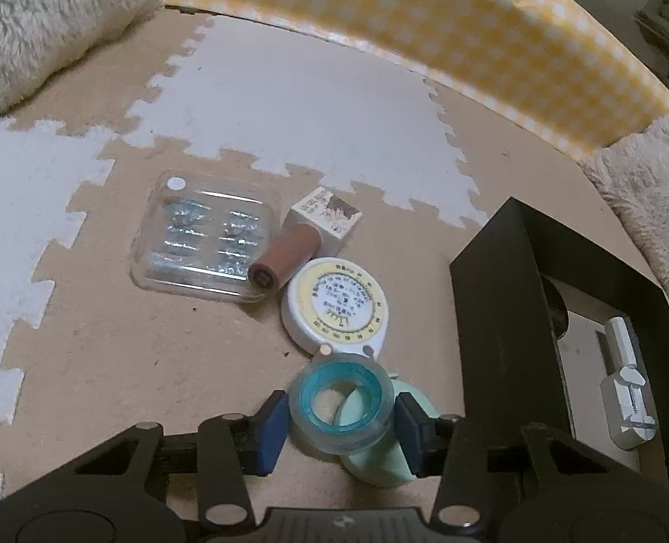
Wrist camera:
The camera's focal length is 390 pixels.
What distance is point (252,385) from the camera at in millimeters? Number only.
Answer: 165
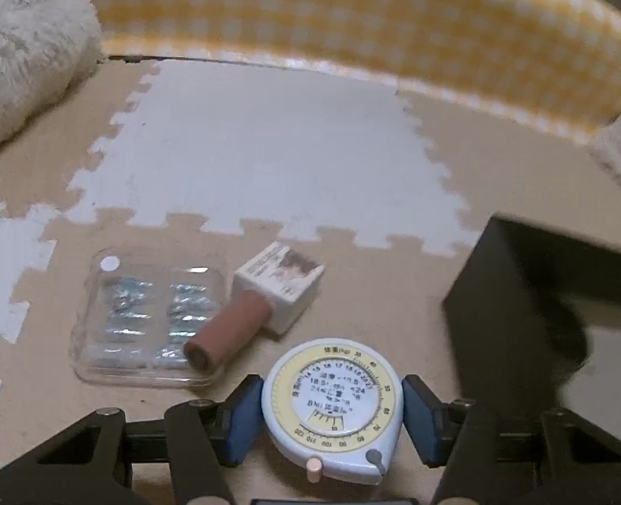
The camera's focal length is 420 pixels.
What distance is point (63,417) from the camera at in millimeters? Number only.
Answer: 149
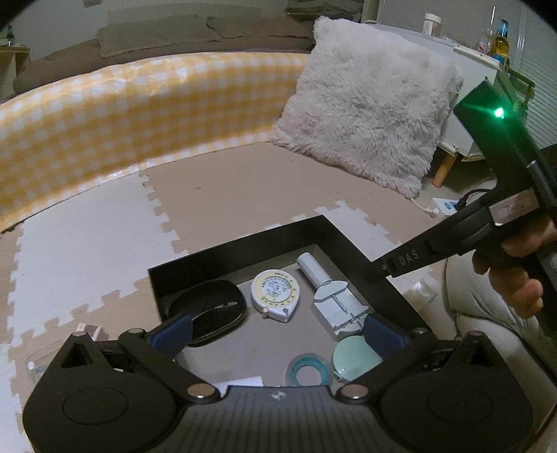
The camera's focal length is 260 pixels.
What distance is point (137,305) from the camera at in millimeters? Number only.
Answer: 260
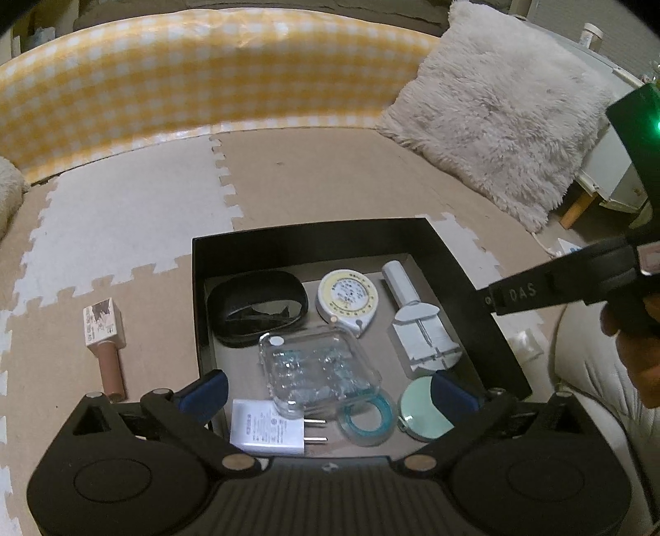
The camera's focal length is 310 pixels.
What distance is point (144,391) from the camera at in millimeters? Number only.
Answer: 195
